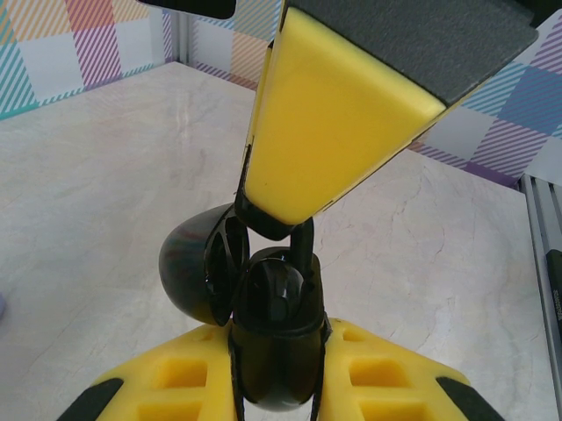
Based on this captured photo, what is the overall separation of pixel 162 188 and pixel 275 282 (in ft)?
1.236

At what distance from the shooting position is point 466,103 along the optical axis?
590 mm

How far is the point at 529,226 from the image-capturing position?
1.599ft

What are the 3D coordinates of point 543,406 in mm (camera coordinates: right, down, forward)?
(226, 165, 290)

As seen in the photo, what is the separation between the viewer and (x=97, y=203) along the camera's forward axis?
0.381 m

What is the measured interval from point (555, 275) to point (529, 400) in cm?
18.6

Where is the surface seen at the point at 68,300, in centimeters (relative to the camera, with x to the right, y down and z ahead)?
(-17.7, 7.6, 29.1)

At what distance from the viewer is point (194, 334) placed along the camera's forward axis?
7.5 cm

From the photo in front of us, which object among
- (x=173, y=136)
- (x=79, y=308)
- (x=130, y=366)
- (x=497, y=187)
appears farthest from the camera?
(x=497, y=187)

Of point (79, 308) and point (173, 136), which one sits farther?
point (173, 136)

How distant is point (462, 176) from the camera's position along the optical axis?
1.849 feet

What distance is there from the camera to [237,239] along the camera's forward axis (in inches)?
3.41

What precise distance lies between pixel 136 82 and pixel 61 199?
0.329 meters

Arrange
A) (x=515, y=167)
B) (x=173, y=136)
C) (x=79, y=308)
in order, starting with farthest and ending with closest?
(x=515, y=167)
(x=173, y=136)
(x=79, y=308)

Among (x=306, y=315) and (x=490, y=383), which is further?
(x=490, y=383)

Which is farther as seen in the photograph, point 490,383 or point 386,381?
point 490,383

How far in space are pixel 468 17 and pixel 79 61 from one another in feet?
2.165

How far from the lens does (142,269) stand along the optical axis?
0.326 m

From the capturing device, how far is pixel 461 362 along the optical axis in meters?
0.307

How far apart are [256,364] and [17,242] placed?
0.353 m

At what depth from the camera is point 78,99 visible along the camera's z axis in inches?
21.33

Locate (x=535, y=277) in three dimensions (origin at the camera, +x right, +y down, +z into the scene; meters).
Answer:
(0.311, 0.079, 0.409)
